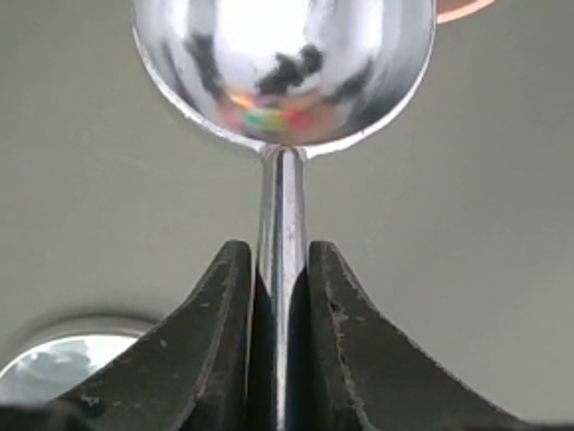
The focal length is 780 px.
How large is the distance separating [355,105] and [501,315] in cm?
20.6

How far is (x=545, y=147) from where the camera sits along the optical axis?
0.869 ft

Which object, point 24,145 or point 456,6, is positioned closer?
point 456,6

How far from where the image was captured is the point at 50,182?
10.13 inches

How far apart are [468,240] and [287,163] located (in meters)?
0.169

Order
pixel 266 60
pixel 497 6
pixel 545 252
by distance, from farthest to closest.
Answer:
1. pixel 545 252
2. pixel 497 6
3. pixel 266 60

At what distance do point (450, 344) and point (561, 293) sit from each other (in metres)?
0.049

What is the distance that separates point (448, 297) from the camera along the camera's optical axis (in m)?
0.304

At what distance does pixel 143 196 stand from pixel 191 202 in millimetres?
16

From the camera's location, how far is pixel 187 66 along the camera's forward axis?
0.126 metres

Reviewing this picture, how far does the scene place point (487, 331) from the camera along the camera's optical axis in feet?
1.042

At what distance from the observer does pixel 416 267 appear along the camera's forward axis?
293 millimetres

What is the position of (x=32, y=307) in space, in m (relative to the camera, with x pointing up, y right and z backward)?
(-0.033, -0.093, -0.289)

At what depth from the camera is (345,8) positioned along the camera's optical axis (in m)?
0.123

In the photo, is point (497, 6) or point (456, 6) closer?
point (456, 6)

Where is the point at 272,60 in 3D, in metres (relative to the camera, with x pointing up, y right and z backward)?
(0.025, -0.002, -0.124)

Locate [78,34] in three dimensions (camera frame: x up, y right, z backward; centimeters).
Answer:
(5.4, -6.2, -22.7)

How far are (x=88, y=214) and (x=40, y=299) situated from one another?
0.044m

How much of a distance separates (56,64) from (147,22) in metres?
0.116

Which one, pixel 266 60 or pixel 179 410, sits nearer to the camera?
pixel 179 410

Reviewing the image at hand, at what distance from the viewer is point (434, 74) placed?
24.4 centimetres

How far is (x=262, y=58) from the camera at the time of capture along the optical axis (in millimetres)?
124

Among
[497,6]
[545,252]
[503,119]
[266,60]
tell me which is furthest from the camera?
[545,252]
